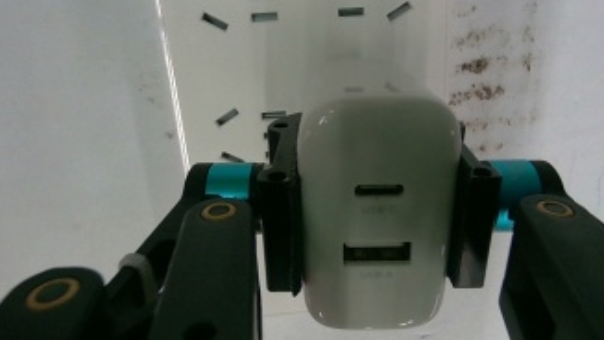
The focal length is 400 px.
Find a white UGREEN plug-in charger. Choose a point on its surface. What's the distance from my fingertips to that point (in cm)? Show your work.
Where the fingertips would meet: at (354, 170), depth ≈ 11.2 cm
White UGREEN plug-in charger: at (379, 132), depth ≈ 7.9 cm
Ahead = object depth - fingertip depth = 7.9 - 11.2 = -3.3 cm
Right of the fingertips ≈ 0.2 cm
Down from the fingertips ≈ -1.0 cm
Distance = √(ahead² + right² + down²) = √((-3.3)² + 0.2² + (-1.0)²) = 3.5 cm
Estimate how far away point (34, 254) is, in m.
0.164
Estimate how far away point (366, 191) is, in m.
0.083
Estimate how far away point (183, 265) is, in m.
0.061
